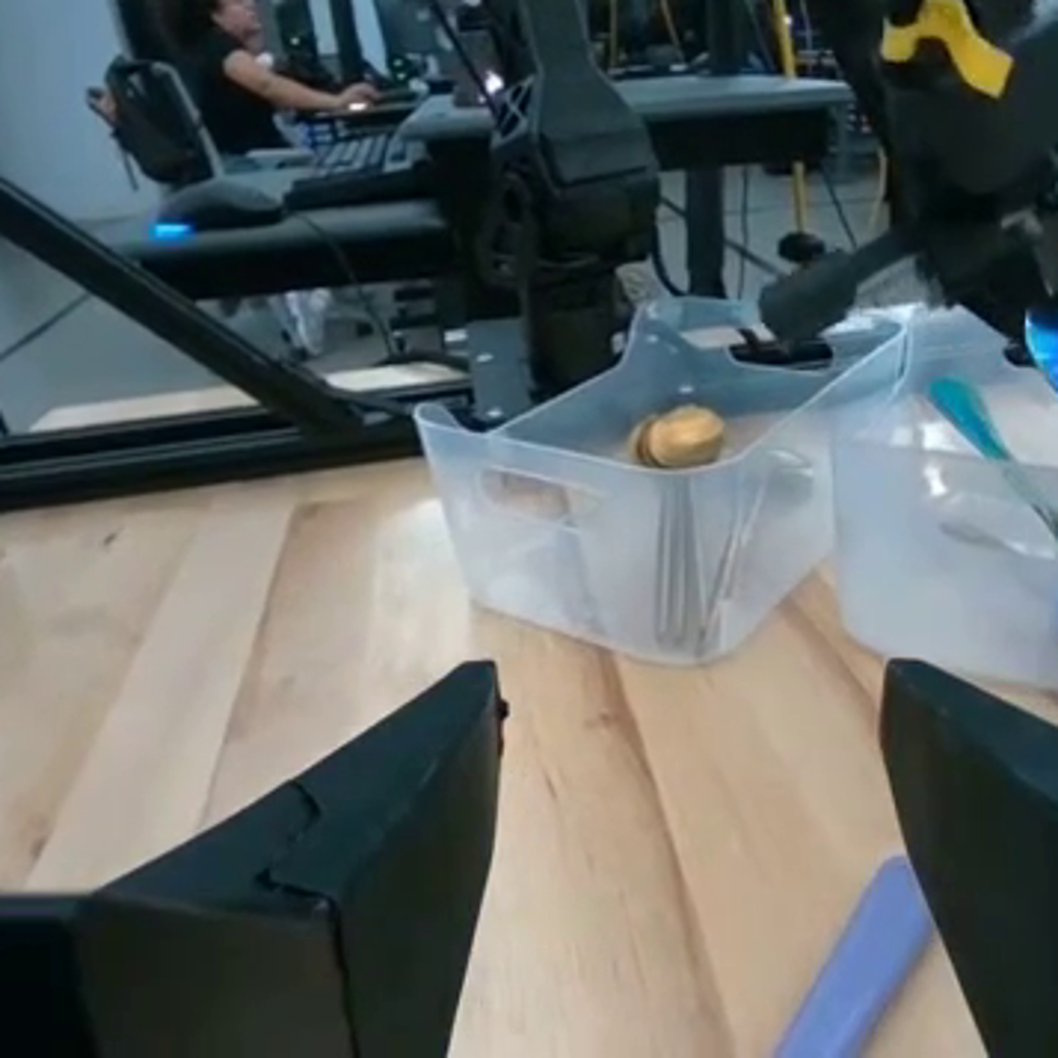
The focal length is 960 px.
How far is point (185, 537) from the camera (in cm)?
47.1
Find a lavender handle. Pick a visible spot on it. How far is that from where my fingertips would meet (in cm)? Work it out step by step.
Where the fingertips would meet: at (708, 692), depth: about 10.9 cm
Lavender handle: at (881, 943), depth: about 23.0 cm
Forward = object depth - fingertip depth = 23.0 - 10.9 = 12.1 cm
Right of the fingertips: about 5.4 cm
Down from the fingertips: about 8.1 cm
Straight-line distance = sqrt(forward^2 + right^2 + down^2) = sqrt(12.1^2 + 5.4^2 + 8.1^2) = 15.5 cm
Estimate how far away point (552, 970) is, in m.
0.24
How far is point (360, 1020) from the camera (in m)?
0.06
